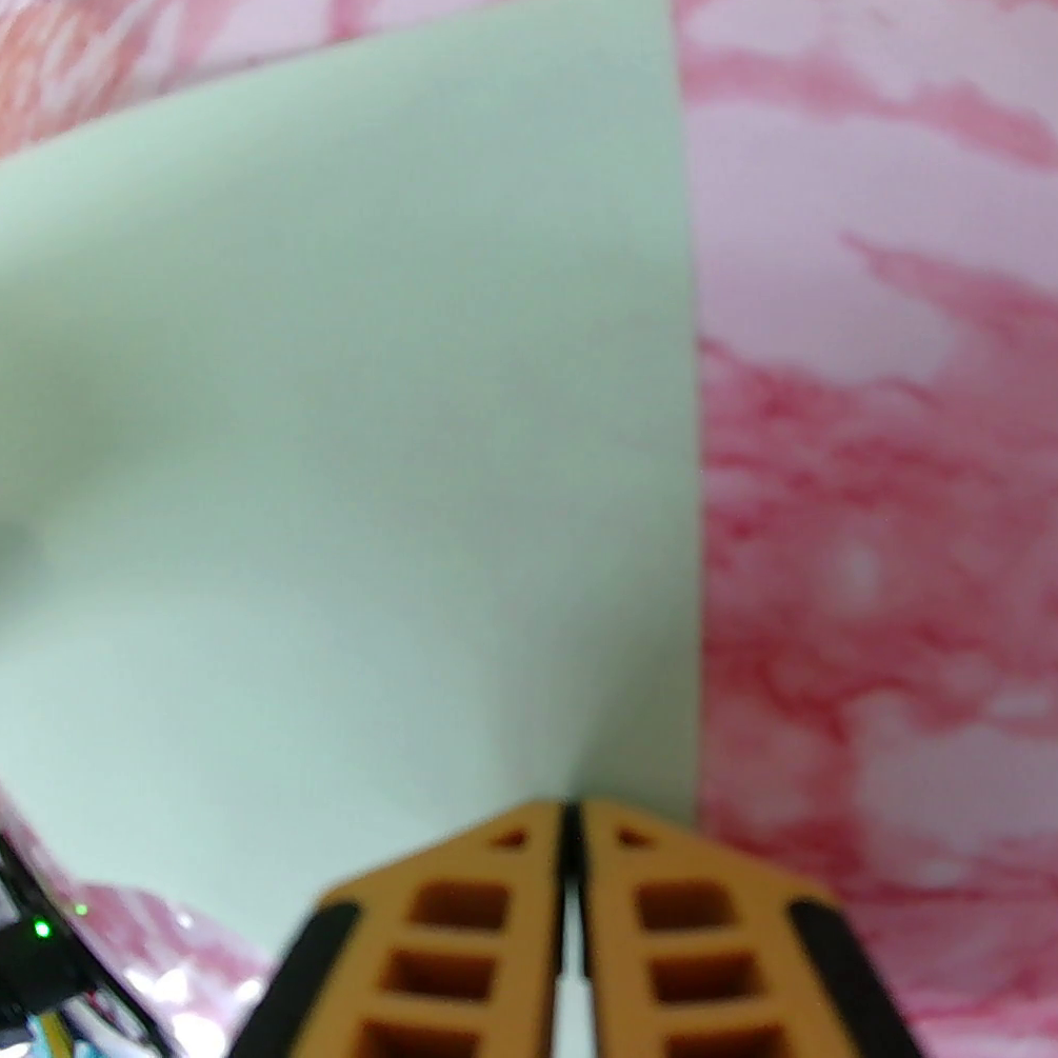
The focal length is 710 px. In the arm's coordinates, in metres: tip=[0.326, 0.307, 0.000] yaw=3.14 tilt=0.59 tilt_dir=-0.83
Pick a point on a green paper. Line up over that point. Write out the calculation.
Green paper: pixel (320, 419)
Spot straight below the gripper: (601, 838)
Offset right in the image ~ -0.043 m
Offset up in the image ~ 0.059 m
Image right, in the arm's axes = (cos(yaw), sin(yaw)) = (cos(3.14), sin(3.14)) = (-1.000, 0.002)
Image up, in the arm's axes = (-sin(yaw), cos(yaw)) = (-0.002, -1.000)
Move = offset right * image right + offset up * image up = -0.043 * (-1.000, 0.002) + 0.059 * (-0.002, -1.000) = (0.043, -0.059) m
Goal = tip + move = (0.326, 0.307) + (0.043, -0.059) = (0.369, 0.248) m
Length of the move = sqrt(0.043**2 + (-0.059)**2) = 0.073 m
Already lined up (within 0.02 m)? 0.073 >= 0.02, so no
